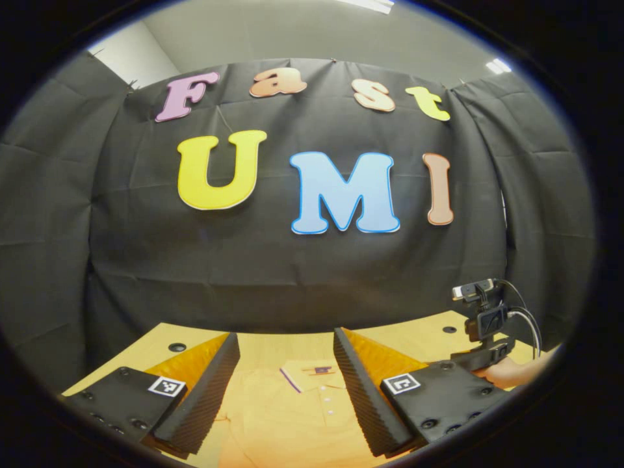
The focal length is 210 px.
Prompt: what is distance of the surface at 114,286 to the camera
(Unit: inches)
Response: 23 in

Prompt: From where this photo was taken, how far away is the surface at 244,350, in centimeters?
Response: 50 cm

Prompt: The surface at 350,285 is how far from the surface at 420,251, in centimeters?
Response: 31 cm

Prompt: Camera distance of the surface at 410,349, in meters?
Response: 0.48 m

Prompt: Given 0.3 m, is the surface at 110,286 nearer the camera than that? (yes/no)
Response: No

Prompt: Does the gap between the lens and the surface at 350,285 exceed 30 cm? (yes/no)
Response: Yes

